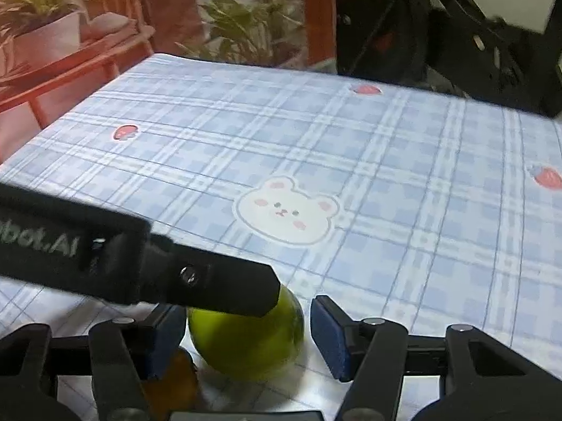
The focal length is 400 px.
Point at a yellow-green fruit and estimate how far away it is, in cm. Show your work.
Pixel: (248, 348)
Edge pixels: (198, 352), (303, 324)
Size in the image = sqrt((303 - 198)^2 + (352 - 324)^2) = 109 px
Physical size: about 3.6 cm
Depth = focal length * physical size / size in the image = 400 * 3.6 / 109 = 13.2 cm
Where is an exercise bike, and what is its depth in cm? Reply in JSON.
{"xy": [391, 34], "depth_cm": 92.8}
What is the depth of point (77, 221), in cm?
8.4
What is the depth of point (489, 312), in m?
0.156
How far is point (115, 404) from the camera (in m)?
0.061
